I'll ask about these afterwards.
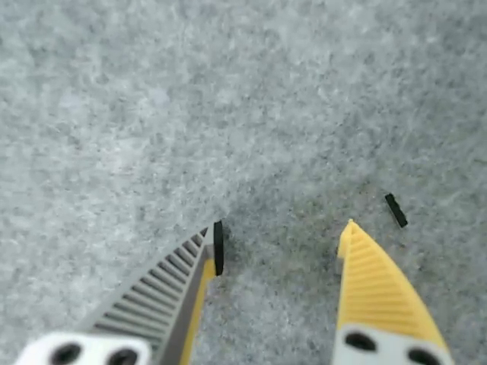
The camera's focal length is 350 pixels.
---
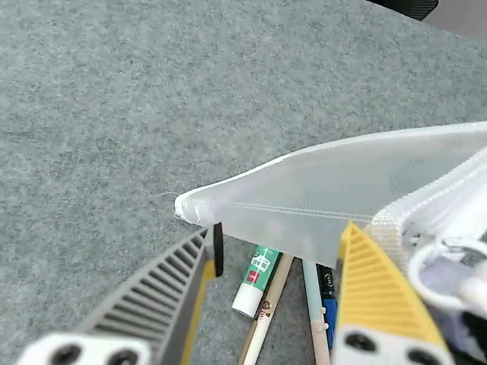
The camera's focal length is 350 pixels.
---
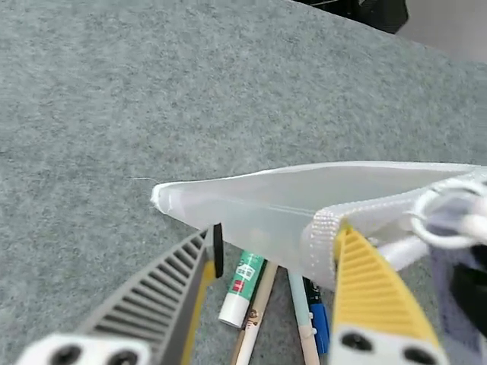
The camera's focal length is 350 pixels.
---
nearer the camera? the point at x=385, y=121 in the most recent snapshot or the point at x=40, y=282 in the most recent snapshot The point at x=40, y=282 in the most recent snapshot
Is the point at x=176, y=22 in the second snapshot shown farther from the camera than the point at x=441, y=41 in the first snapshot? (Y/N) Y
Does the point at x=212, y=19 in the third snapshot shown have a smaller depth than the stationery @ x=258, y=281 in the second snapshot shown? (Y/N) N
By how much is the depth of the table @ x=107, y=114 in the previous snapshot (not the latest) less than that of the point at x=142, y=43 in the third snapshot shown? 0.047 m
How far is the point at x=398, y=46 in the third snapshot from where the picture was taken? 0.476 m
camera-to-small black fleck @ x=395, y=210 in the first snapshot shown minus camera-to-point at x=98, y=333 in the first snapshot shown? 0.043 m
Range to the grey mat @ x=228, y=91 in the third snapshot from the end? 0.115 m
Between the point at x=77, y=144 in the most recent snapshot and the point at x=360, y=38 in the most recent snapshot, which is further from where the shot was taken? The point at x=360, y=38 in the most recent snapshot
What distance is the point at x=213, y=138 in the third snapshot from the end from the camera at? 0.117 m
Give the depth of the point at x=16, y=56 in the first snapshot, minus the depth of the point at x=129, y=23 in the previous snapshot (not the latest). -0.229 m
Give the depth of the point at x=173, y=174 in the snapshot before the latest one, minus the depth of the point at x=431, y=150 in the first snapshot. 0.187 m
